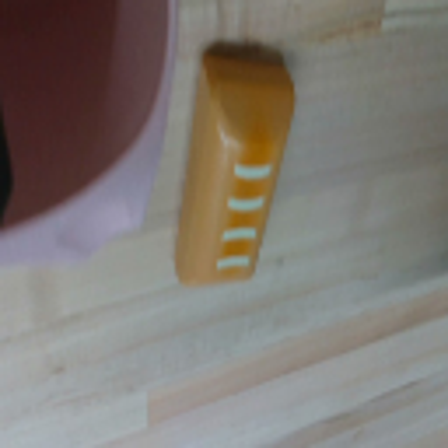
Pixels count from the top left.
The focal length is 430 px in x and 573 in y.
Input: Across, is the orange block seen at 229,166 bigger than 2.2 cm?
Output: Yes.
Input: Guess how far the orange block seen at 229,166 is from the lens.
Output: Estimated at 20.6 cm.
